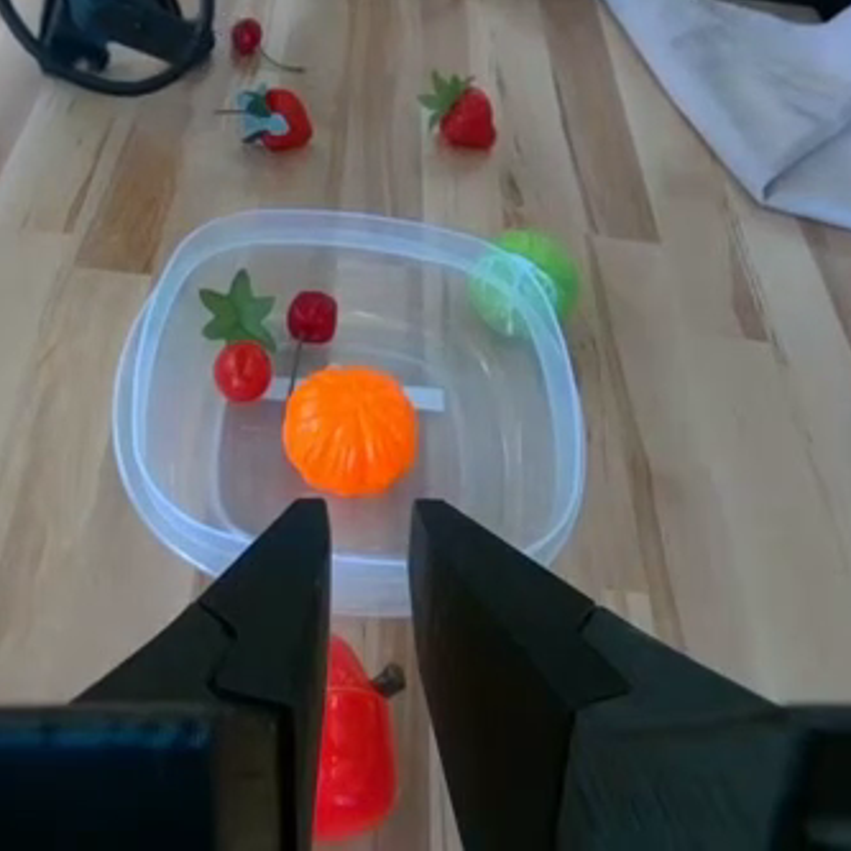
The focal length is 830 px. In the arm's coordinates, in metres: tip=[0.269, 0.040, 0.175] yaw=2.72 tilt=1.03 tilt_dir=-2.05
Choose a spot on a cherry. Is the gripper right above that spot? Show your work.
Cherry: at (313, 318)
Where the gripper would land: (284, 837)
Error right in the image ~ 0.007 m
Error up in the image ~ 0.200 m
Image right, in the arm's axes = (cos(yaw), sin(yaw)) = (cos(2.72), sin(2.72)) = (-0.912, 0.409)
Image up, in the arm's axes = (-sin(yaw), cos(yaw)) = (-0.409, -0.912)
Move = error right * image right + error up * image up = 0.007 * (-0.912, 0.409) + 0.200 * (-0.409, -0.912) = (-0.088, -0.180) m
Target = tip + move = (0.269, 0.040) + (-0.088, -0.180) = (0.181, -0.140) m
Distance to move = sqrt((-0.088)**2 + (-0.180)**2) = 0.200 m
Lined up (within 0.02 m)? 0.200 >= 0.02, so no
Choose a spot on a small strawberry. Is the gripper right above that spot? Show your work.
Small strawberry: at (241, 369)
Where the gripper would land: (284, 837)
Error right in the image ~ -0.023 m
Error up in the image ~ 0.171 m
Image right, in the arm's axes = (cos(yaw), sin(yaw)) = (cos(2.72), sin(2.72)) = (-0.912, 0.409)
Image up, in the arm's axes = (-sin(yaw), cos(yaw)) = (-0.409, -0.912)
Move = error right * image right + error up * image up = -0.023 * (-0.912, 0.409) + 0.171 * (-0.409, -0.912) = (-0.049, -0.165) m
Target = tip + move = (0.269, 0.040) + (-0.049, -0.165) = (0.220, -0.125) m
Distance to move = sqrt((-0.049)**2 + (-0.165)**2) = 0.172 m
Lined up (within 0.02 m)? 0.172 >= 0.02, so no
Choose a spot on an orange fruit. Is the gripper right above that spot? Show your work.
Orange fruit: at (353, 430)
Where the gripper would land: (284, 837)
Error right in the image ~ 0.022 m
Error up in the image ~ 0.132 m
Image right, in the arm's axes = (cos(yaw), sin(yaw)) = (cos(2.72), sin(2.72)) = (-0.912, 0.409)
Image up, in the arm's axes = (-sin(yaw), cos(yaw)) = (-0.409, -0.912)
Move = error right * image right + error up * image up = 0.022 * (-0.912, 0.409) + 0.132 * (-0.409, -0.912) = (-0.074, -0.111) m
Target = tip + move = (0.269, 0.040) + (-0.074, -0.111) = (0.195, -0.071) m
Distance to move = sqrt((-0.074)**2 + (-0.111)**2) = 0.133 m
Lined up (within 0.02 m)? 0.133 >= 0.02, so no
